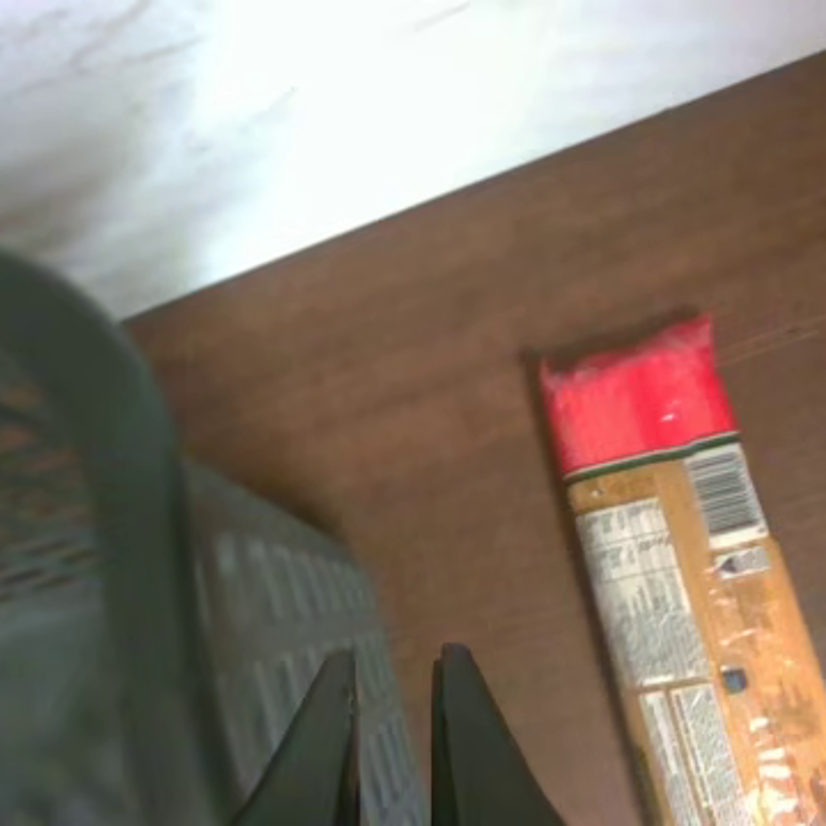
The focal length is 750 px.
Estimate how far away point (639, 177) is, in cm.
40.9
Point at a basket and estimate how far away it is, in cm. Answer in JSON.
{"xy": [14, 622], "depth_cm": 41.3}
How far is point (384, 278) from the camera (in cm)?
43.4
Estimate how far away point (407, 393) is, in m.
0.416
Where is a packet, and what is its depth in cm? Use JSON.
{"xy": [744, 765], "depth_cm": 31.5}
